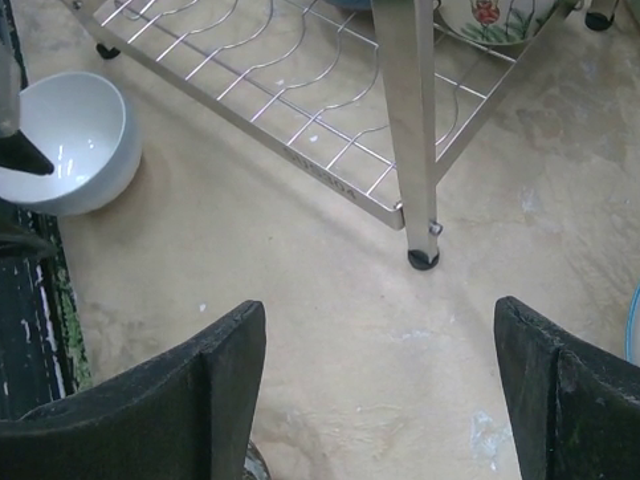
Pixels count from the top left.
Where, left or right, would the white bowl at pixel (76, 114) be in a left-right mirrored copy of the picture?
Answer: right
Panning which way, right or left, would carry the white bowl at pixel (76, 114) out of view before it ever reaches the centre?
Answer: right
